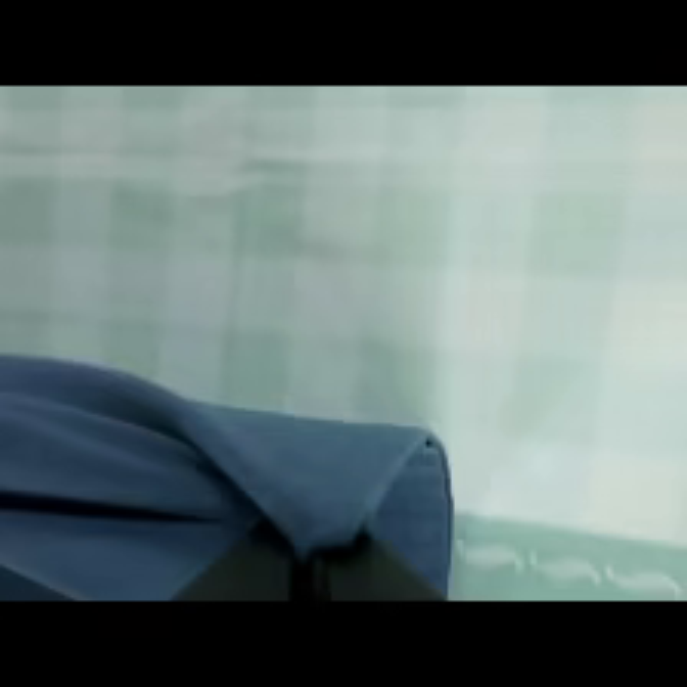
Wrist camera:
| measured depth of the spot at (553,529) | 35.2 centimetres. |
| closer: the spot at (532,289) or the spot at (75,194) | The spot at (532,289). |
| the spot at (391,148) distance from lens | 37.3 centimetres. |
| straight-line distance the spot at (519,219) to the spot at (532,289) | 3.7 centimetres. |
